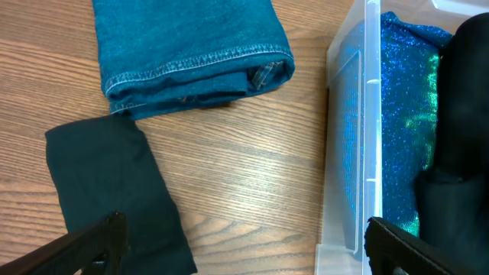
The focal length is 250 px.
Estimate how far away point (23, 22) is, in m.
0.317
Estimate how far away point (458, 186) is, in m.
0.234
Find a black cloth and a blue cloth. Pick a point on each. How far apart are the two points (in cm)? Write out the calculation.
Black cloth: pixel (108, 179), depth ≈ 25.1 cm
Blue cloth: pixel (194, 53), depth ≈ 25.6 cm
Gap in the image plane ≈ 15.6 cm
Depth gap = 25.6 - 25.1 = 0.5 cm
Straight-line distance = √(gap in the image plane² + depth gap²) = √(15.6² + 0.5²) = 15.6 cm
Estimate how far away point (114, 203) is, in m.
0.244
